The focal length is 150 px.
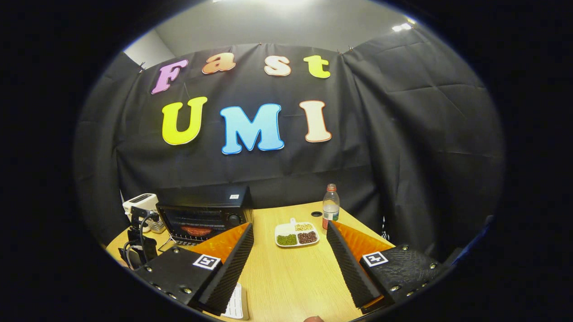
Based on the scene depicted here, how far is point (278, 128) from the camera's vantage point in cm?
78.5

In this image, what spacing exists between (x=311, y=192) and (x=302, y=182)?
3.40 inches

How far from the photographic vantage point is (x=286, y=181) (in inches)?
31.08

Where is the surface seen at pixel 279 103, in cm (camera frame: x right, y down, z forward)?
(-4.3, -37.7, 78.6)

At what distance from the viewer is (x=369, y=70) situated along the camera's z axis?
72.9 cm

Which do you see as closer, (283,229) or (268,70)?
(283,229)

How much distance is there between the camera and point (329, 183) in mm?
815

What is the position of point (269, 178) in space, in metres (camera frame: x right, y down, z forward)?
(-0.091, 0.104, 0.777)

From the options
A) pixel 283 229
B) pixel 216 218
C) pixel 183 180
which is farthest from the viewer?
pixel 183 180

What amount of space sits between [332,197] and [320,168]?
0.388m

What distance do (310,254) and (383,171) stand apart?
25.99 inches

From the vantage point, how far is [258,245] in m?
0.431

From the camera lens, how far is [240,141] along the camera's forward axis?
29.87 inches

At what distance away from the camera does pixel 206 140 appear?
72.1cm

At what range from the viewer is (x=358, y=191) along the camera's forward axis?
2.728 ft

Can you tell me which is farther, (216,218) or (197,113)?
(197,113)

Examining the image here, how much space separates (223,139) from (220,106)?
0.745 ft

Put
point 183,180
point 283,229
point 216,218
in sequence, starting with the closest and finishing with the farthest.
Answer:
point 216,218 < point 283,229 < point 183,180

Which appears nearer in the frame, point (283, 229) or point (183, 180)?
point (283, 229)

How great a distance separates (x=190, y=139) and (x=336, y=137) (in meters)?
0.861

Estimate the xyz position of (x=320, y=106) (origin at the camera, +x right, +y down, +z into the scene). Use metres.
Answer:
(0.210, -0.382, 0.823)

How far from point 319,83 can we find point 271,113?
43.1 centimetres

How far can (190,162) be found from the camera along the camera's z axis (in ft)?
2.312
